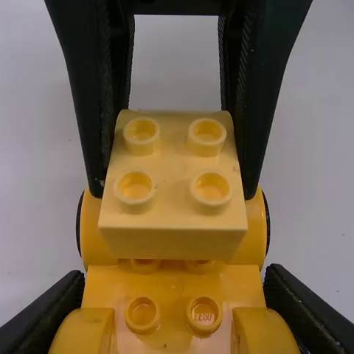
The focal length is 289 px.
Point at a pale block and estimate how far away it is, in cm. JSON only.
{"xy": [173, 173], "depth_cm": 7.1}
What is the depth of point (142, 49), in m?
0.202
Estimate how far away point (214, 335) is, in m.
0.076
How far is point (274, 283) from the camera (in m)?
0.081
